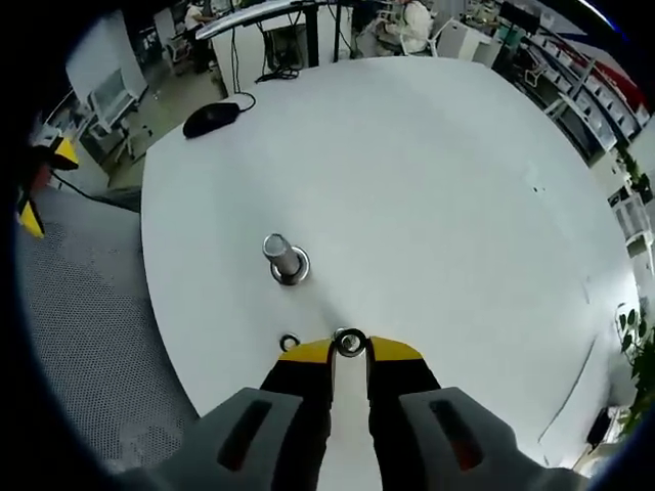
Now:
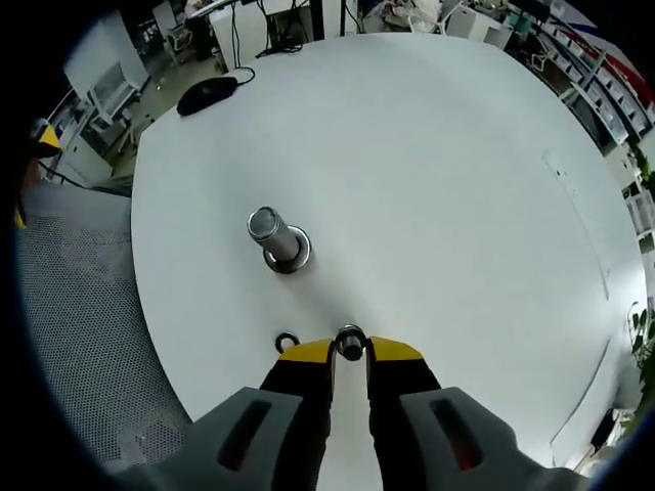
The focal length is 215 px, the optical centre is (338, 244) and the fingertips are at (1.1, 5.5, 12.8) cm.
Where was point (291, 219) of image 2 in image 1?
[292, 240]
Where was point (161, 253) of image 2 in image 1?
[169, 264]
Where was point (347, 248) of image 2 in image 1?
[342, 263]
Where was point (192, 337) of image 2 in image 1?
[201, 340]
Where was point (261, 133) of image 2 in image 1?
[262, 160]
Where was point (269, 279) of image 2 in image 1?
[273, 290]
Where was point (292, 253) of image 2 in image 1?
[294, 268]
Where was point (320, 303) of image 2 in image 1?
[320, 310]
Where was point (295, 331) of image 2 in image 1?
[296, 333]
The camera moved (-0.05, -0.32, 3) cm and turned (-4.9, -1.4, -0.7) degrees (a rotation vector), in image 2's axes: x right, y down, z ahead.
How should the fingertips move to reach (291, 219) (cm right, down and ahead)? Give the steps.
Match in image 1: (292, 240)
Lens distortion: small
Corrected for the turn = (292, 240) rotated by (4.9, 1.4, 0.7) degrees = (297, 221)
Disparity in x = 297 − 291 = 6 px, too small to triangulate
Depth ≈ 19.1 cm
Right of the camera = (x − centre x) × depth ÷ focal length = (291 − 338) × 19.1 ÷ 215 = -4.2 cm
Down from the camera = (y − centre y) × depth ÷ focal length = (219 − 244) × 19.1 ÷ 215 = -2.2 cm
From the fingertips = (right, down, depth) − fingertips = (-4.2, -2.2, 19.1) − (1.1, 5.5, 12.8) = (-5.3, -7.7, 6.3) cm
Between the fingers? no
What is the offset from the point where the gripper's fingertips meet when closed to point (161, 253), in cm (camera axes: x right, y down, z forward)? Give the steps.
Match in image 1: (169, 264)
Lens distortion: too large to triangulate
Depth ≈ 18.2 cm
Right of the camera ≈ -20.1 cm
Down from the camera ≈ 1.0 cm
From the fingertips = (right, down, depth) − fingertips = (-20.1, 1.0, 18.2) − (1.1, 5.5, 12.8) = (-21.2, -4.5, 5.4) cm
Between the fingers? no
